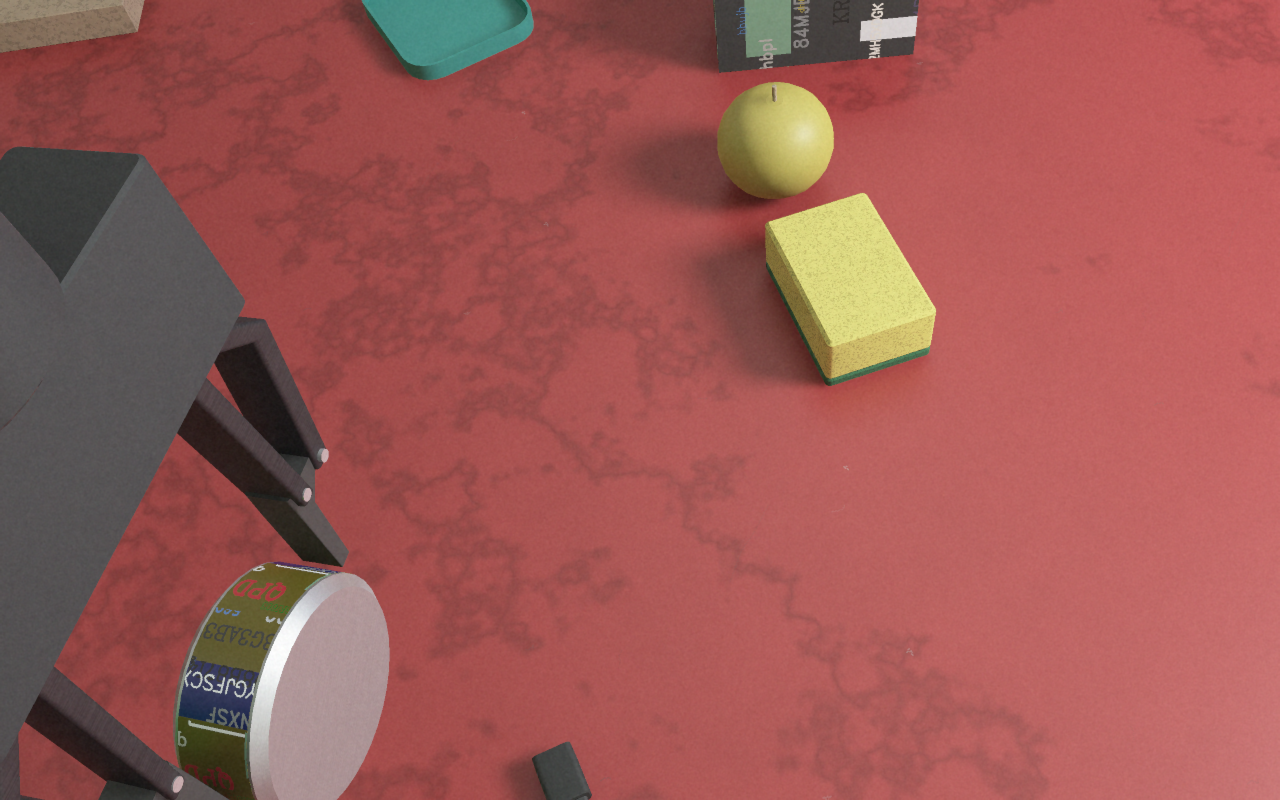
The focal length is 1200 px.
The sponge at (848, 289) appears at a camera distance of 620mm.
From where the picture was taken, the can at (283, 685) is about 376mm away.
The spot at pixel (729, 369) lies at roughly 646mm from the camera.
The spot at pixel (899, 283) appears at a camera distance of 619mm.
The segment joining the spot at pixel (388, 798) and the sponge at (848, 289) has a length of 333mm.
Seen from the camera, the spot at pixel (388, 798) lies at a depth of 534mm.
